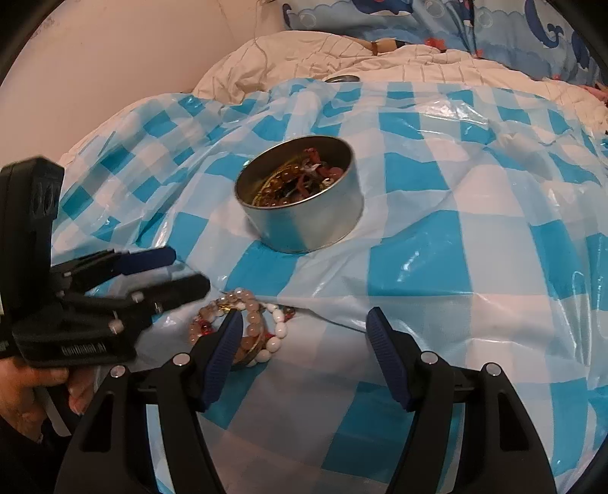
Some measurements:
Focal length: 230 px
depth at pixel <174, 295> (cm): 11.8
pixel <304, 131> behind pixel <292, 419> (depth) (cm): 18.1
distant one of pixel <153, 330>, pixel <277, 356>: pixel <153, 330>
